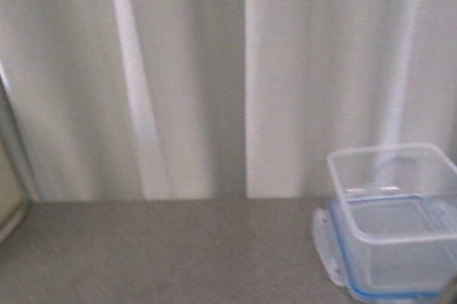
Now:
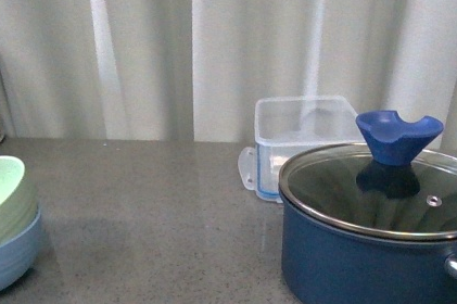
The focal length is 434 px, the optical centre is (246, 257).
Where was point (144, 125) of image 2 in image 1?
[188, 180]
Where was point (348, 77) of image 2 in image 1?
[437, 120]
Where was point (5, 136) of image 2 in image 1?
[29, 202]
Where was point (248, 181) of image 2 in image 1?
[334, 272]
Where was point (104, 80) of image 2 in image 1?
[140, 136]
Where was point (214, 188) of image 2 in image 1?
[290, 279]
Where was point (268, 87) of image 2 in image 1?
[334, 132]
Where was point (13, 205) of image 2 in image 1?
out of view
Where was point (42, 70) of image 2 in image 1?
[68, 128]
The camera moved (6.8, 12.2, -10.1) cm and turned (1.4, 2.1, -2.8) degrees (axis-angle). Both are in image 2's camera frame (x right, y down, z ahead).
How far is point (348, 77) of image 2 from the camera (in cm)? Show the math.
Match in image 1: (437, 120)
Lens distortion: small
Corrected for the turn = (437, 120) rotated by (-1.4, -2.1, 2.8) degrees = (423, 142)
Disparity in x = 423 - 348 = 75 px
Pixels from centre = 423 - 246 = 177 px
Depth = (focal length * move right - pixels from centre * move ahead) / disparity = (434 * 6.8 - 177 * (-10.1)) / 75 = (2951.2 - (-1787.7)) / 75 = 4738.9 / 75 = 63.2 cm
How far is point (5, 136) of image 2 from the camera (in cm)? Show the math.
Match in image 1: (29, 202)
Lens distortion: small
Corrected for the turn = (29, 202) rotated by (-1.4, -2.1, 2.8) degrees = (12, 201)
Disparity in y = 201 - 136 = 65 px
Pixels from centre = 201 - 257 = -56 px
Depth = (focal length * move down - pixels from centre * move ahead) / disparity = (434 * 12.2 - (-56) * (-10.1)) / 65 = (5294.8 - 565.6) / 65 = 4729.2 / 65 = 72.8 cm
